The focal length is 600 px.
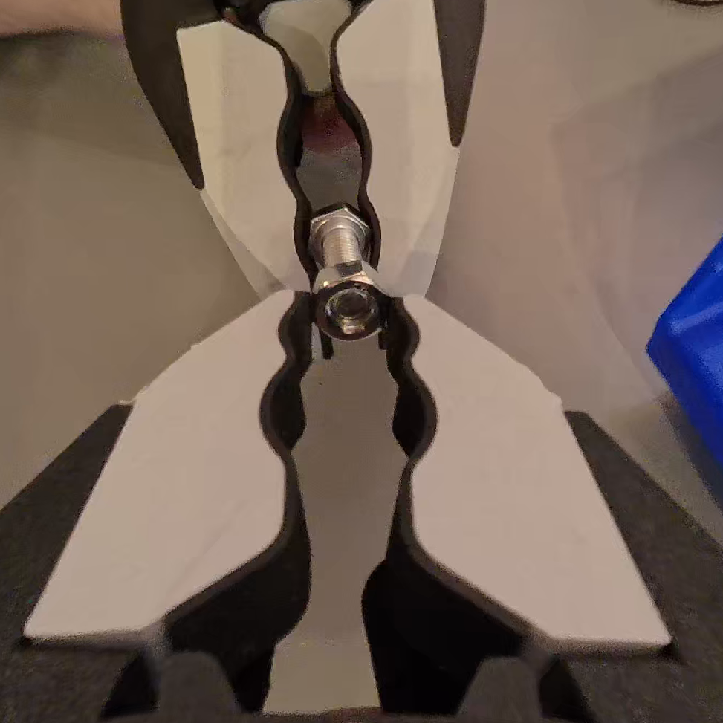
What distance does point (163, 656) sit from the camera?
0.202ft

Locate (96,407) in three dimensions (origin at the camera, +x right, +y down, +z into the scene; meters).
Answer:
(-0.123, 0.020, 0.271)

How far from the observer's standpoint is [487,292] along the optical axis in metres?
0.253

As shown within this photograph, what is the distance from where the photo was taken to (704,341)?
0.180 meters

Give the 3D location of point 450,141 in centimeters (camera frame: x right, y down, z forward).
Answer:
(2.2, -5.7, 15.4)

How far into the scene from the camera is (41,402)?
0.912 ft

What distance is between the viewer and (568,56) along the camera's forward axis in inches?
11.16

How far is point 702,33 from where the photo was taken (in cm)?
27.3

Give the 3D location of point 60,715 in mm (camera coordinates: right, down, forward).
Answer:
(-28, 33, 55)

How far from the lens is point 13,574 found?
0.067m

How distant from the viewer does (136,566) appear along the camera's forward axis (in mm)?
68

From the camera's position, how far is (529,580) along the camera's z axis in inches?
2.73
